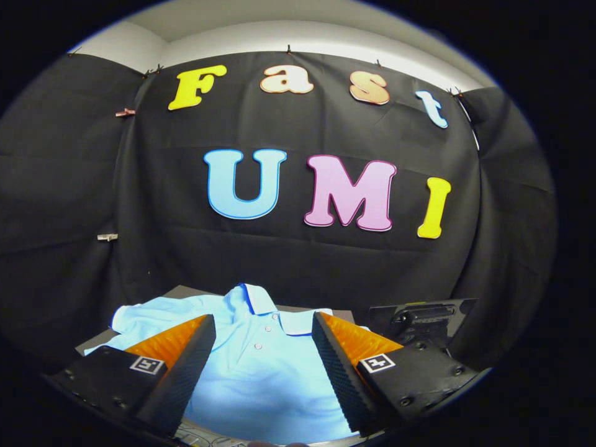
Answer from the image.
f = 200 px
<question>distance camera the light blue polo shirt @ (261,366)
(in centimetres) No need to be exact.</question>
<answer>It's about 16 centimeters away.</answer>
<question>distance camera the spot at (168,107)
(in centimetres) No need to be exact.</question>
<answer>It's about 70 centimeters away.</answer>
<question>distance camera the spot at (418,205)
(in centimetres) No need to be exact.</question>
<answer>It's about 77 centimeters away.</answer>
<question>distance camera the spot at (108,282)
(in centimetres) No need to be exact.</question>
<answer>It's about 63 centimeters away.</answer>
<question>distance camera the spot at (412,120)
(in centimetres) No need to be exact.</question>
<answer>It's about 72 centimeters away.</answer>
<question>distance camera the spot at (144,273)
(in centimetres) No need to be exact.</question>
<answer>It's about 80 centimeters away.</answer>
